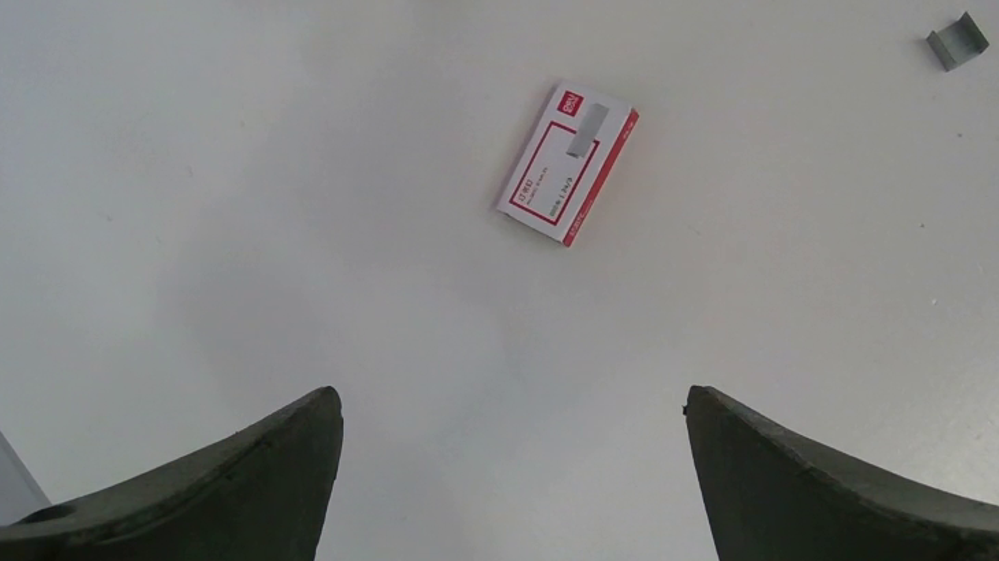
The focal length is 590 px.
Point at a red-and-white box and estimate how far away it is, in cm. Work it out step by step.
Location: (587, 119)
Edge pixels: (532, 226), (601, 94)
Size in the image = sqrt((601 - 532)**2 + (226 - 94)**2) = 149 px
True size ~ 6.8 cm
Distance = focal length * true size / size in the image = 590 * 6.8 / 149 = 26.9 cm
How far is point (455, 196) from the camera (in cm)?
30.0
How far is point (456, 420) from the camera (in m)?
0.297
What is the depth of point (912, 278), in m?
0.236
